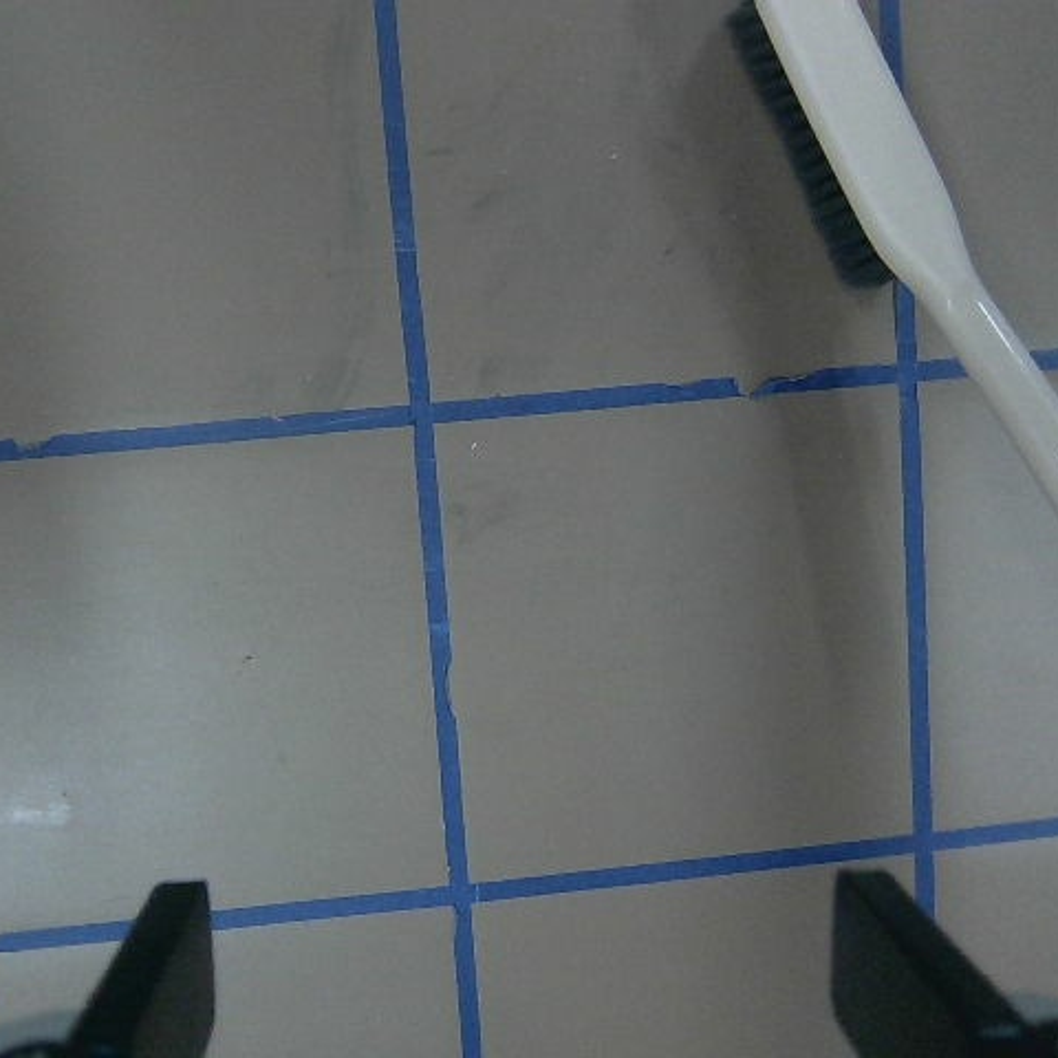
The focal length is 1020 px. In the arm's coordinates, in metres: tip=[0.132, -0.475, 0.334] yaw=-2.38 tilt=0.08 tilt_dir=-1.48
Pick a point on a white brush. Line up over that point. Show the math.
White brush: at (924, 199)
Going straight down, the gripper lands at: (436, 625)
Gap right in the image ~ 0.211 m
Gap up in the image ~ 0.187 m
Image right, in the arm's axes = (cos(yaw), sin(yaw)) = (cos(-2.38), sin(-2.38)) = (-0.724, -0.690)
Image up, in the arm's axes = (-sin(yaw), cos(yaw)) = (0.690, -0.724)
Move = gap right * image right + gap up * image up = 0.211 * (-0.724, -0.690) + 0.187 * (0.690, -0.724) = (-0.024, -0.281) m
New position = tip + move = (0.132, -0.475) + (-0.024, -0.281) = (0.108, -0.756) m
Distance to move = sqrt((-0.024)**2 + (-0.281)**2) = 0.282 m
Lined up before moving (within 0.02 m)? 0.282 >= 0.02, so no
